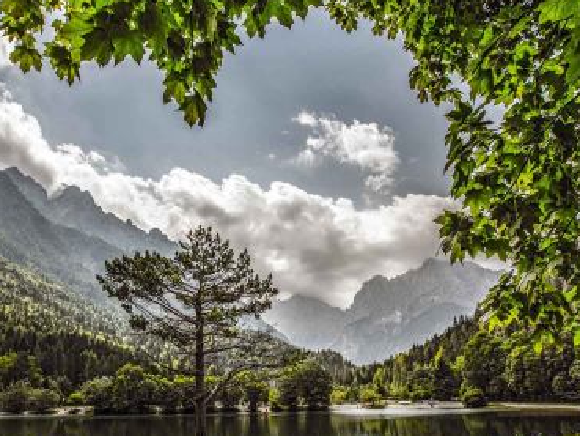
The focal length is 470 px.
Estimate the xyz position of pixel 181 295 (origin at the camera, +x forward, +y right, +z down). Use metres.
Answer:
(25.21, -5.97, 4.23)

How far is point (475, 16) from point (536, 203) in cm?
212

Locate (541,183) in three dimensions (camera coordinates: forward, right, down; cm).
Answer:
(363, 187, -25)

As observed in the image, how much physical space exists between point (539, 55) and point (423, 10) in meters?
1.89

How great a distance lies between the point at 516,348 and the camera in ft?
14.0

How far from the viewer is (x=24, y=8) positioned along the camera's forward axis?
10.9 ft

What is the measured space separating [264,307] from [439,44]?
886 inches

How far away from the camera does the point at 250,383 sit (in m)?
26.0

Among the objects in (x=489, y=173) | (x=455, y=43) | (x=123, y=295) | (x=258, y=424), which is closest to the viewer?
(x=489, y=173)

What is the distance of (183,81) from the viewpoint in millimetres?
2607

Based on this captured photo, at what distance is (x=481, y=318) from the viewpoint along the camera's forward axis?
3859mm

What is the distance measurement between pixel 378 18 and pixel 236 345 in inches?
875

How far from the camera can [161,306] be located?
2503 centimetres

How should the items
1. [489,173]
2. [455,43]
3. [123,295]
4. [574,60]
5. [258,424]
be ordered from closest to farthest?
[574,60], [489,173], [455,43], [123,295], [258,424]

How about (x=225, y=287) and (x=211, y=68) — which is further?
(x=225, y=287)

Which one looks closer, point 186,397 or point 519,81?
point 519,81

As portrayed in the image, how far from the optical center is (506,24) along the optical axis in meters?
4.30

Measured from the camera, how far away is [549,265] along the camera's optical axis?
3.48 m

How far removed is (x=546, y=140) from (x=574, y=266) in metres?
1.00

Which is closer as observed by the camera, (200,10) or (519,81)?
(200,10)

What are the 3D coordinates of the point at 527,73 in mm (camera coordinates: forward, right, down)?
(3984, 1930, -1176)

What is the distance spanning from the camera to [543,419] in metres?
56.8

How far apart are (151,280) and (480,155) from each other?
74.2 ft
